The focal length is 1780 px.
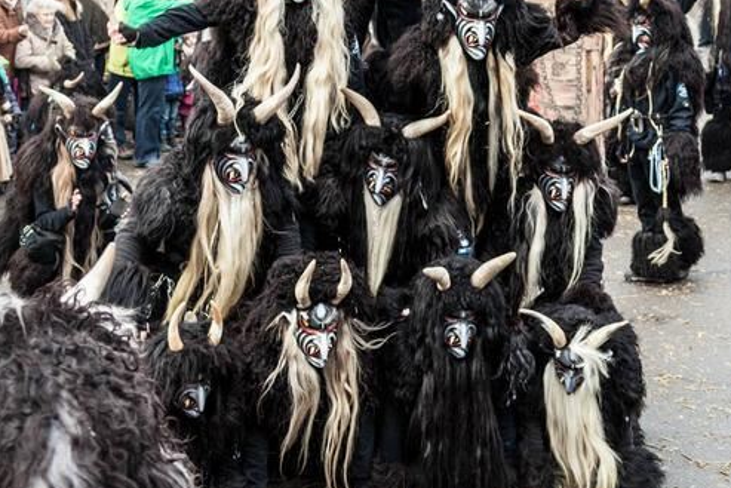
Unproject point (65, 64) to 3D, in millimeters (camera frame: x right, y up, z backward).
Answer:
(-2182, 1313, -13150)

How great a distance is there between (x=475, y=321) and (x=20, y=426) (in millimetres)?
3758

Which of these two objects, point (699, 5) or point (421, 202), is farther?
point (699, 5)

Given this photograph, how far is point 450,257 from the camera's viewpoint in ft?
24.3

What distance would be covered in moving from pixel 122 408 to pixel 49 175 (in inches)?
212

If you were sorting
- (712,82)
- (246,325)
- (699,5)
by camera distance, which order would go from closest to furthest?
(246,325)
(712,82)
(699,5)

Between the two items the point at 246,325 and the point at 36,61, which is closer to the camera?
the point at 246,325

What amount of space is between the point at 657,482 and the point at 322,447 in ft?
4.83

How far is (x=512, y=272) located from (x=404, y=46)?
1.10m

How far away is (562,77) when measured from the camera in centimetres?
1511

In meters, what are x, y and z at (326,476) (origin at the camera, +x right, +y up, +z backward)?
(-0.16, -0.98, -7.58)

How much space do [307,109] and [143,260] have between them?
0.94 metres

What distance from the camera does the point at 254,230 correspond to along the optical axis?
7.37 meters

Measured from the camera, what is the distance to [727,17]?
47.5 feet

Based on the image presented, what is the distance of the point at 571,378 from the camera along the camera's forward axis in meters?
7.52

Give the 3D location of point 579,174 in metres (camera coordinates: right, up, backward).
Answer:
(0.95, 0.31, -7.86)

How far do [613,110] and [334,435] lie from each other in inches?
214

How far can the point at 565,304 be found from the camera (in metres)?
7.81

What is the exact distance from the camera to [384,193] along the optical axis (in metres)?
7.46

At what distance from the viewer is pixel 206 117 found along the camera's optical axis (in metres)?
7.40

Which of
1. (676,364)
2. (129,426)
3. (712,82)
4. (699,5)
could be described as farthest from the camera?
(699,5)

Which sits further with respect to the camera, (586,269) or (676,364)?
(676,364)

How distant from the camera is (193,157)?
7.42 m
